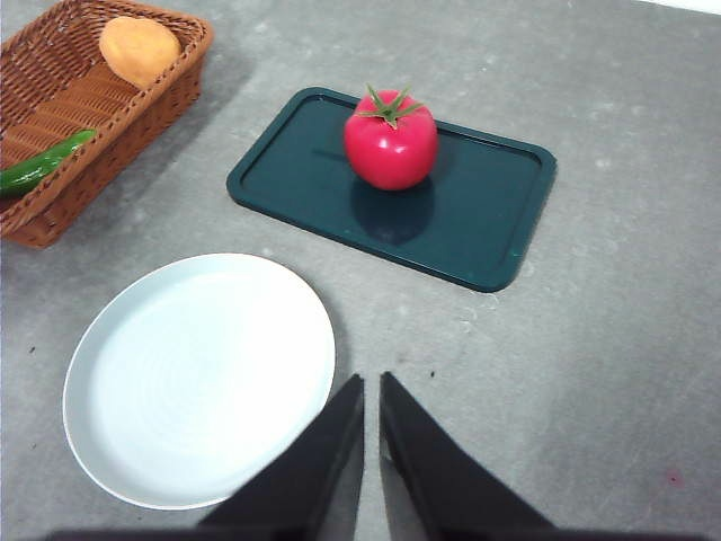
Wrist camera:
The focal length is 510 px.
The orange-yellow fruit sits 480 mm from the camera.
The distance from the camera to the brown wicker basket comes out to 527 mm.
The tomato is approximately 76 mm in width.
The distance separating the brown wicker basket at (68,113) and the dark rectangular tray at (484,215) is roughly 436 mm.
